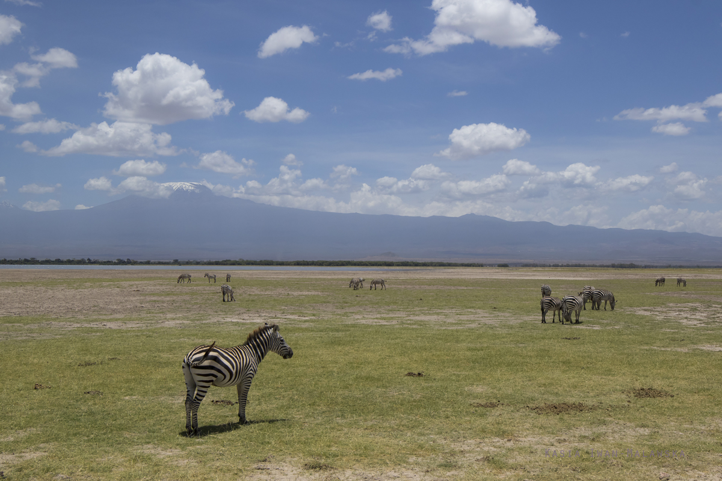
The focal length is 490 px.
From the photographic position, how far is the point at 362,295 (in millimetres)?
40094

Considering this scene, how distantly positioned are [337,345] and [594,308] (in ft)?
65.2

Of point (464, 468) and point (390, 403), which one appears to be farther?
point (390, 403)

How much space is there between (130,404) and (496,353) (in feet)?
35.2

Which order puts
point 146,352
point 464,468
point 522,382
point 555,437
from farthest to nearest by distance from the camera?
point 146,352 → point 522,382 → point 555,437 → point 464,468

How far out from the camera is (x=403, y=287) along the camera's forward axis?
5088cm

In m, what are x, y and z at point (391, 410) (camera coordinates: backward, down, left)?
(-10.08, 3.50, -0.64)

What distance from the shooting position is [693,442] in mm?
8133

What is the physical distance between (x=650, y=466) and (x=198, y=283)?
52.8 m

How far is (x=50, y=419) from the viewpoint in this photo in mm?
9281

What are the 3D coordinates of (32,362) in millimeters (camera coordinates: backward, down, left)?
(-13977, 3500, 9383)

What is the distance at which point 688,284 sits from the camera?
57.4 meters

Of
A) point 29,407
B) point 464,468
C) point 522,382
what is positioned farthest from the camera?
point 522,382

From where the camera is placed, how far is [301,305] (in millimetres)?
31203

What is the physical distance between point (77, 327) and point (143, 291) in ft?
69.6

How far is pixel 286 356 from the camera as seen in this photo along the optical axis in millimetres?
10383

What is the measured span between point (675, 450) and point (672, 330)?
15.4m

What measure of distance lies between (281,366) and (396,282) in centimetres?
4652

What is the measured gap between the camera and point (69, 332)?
19703mm

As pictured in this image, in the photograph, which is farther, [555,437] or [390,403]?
[390,403]

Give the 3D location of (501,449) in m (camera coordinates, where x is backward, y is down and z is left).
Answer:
(-7.89, 3.37, -2.27)

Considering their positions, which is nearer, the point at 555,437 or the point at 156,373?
the point at 555,437

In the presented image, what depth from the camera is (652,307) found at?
30609 mm
